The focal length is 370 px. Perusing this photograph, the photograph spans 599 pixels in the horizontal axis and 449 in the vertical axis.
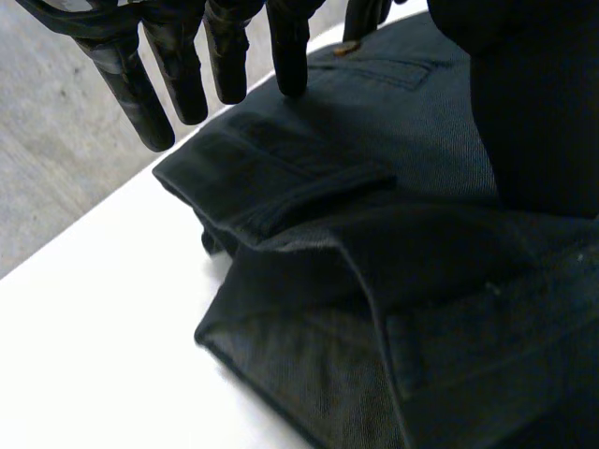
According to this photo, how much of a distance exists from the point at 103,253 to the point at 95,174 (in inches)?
10.20

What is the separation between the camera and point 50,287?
0.36 m

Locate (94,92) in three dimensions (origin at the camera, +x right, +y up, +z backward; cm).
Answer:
(-31.5, 20.7, -55.5)

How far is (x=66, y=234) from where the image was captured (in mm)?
507

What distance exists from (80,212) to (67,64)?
218 mm

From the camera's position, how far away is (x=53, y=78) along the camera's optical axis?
520 mm

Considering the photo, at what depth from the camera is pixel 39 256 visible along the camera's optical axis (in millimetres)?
482

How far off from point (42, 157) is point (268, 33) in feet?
1.55

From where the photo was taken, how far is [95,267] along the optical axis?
1.146ft

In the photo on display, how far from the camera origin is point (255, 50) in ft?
2.37

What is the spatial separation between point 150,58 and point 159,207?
33.7cm

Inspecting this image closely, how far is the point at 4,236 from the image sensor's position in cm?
50.8

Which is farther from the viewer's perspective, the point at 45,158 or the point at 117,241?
the point at 45,158

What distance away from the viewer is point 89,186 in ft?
1.86

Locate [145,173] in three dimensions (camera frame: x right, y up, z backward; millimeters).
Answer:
(-236, 83, -559)

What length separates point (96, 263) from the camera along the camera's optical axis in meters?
0.35

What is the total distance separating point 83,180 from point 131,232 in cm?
25.9

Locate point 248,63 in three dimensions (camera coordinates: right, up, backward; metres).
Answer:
(-0.102, 0.322, -0.716)

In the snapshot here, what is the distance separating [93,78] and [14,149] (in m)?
0.15
